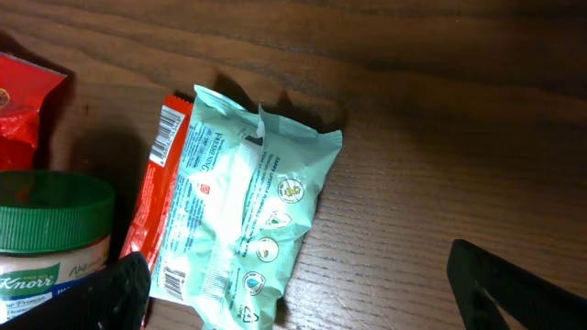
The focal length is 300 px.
> how far in front of the tool tip is the green-lidded jar @ x=56, y=203, along the approach
0.059 metres
> To aim straight at the red snack packet @ x=29, y=81, how far up or down in the gripper's own frame should the gripper travel?
0.041 metres up
> What's the along-axis gap between the gripper tips and the red snack packet @ x=29, y=81?
0.119 metres
> How far to the side of the end effector does the red snack packet @ x=29, y=81 lie?
0.167 metres left
> Forward gap along the gripper's axis between gripper tips and the green pack @ x=258, y=159?
0.058 metres
> In this picture, the green-lidded jar @ x=56, y=203 is left of the gripper or right?
Left
> State whether the green pack @ x=258, y=159 appears left or right of the gripper.
Left
